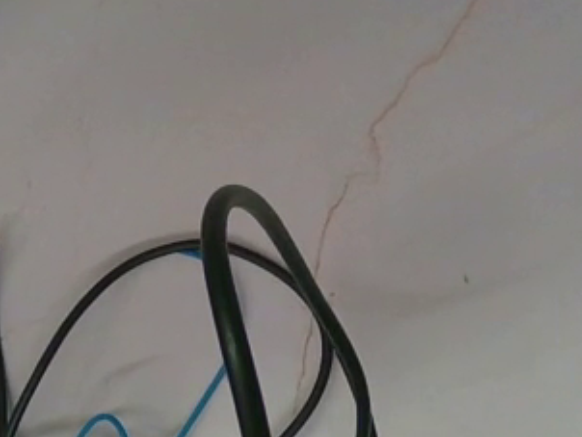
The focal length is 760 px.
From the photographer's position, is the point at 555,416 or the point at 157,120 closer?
the point at 555,416

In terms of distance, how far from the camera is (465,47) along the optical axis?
0.212 metres

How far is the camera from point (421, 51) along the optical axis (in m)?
0.215

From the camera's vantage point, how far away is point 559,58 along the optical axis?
0.681ft

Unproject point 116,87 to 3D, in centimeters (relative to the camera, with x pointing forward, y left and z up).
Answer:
(23.2, 5.3, 3.9)

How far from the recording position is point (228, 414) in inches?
8.92

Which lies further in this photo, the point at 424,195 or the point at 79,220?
the point at 79,220

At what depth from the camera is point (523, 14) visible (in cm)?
20.9

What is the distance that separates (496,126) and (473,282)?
0.043 metres

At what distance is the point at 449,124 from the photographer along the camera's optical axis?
0.213 metres

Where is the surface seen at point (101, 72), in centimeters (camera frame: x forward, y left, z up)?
(23.3, 5.8, 4.4)

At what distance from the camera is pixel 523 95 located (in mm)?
209

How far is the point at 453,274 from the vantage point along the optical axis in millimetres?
213

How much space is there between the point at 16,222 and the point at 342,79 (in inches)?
4.40

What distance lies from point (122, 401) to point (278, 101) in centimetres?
10.4

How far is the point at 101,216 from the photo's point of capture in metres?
0.234

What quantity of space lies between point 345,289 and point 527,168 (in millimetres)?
60

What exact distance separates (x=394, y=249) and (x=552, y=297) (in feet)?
0.147

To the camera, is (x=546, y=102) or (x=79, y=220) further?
(x=79, y=220)

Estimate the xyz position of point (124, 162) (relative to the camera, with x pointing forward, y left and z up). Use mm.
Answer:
(232, 51, 17)

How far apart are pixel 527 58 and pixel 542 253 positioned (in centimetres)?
5.2
